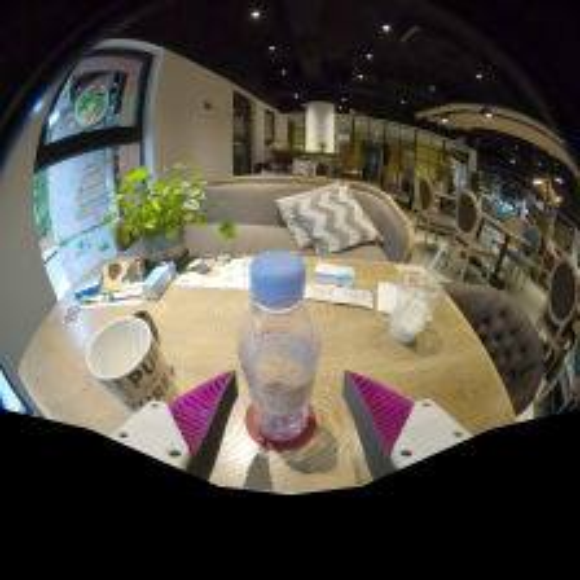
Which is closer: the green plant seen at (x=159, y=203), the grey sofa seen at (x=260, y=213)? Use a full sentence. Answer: Of the grey sofa seen at (x=260, y=213) and the green plant seen at (x=159, y=203), the one nearer the lens is the green plant.
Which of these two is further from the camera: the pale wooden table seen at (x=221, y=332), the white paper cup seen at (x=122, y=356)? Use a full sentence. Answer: Of the pale wooden table seen at (x=221, y=332) and the white paper cup seen at (x=122, y=356), the camera is farther from the pale wooden table.
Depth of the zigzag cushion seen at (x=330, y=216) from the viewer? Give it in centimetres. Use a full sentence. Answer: The camera sees the zigzag cushion seen at (x=330, y=216) at a depth of 119.0 centimetres.
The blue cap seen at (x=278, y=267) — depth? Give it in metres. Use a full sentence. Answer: The camera is separated from the blue cap seen at (x=278, y=267) by 0.116 metres.
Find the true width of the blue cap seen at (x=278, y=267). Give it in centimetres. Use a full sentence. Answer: The physical width of the blue cap seen at (x=278, y=267) comes out to 2.8 centimetres.
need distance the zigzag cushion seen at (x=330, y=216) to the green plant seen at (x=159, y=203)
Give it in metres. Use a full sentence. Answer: Taking depth into account, the zigzag cushion seen at (x=330, y=216) and the green plant seen at (x=159, y=203) are 0.929 metres apart.
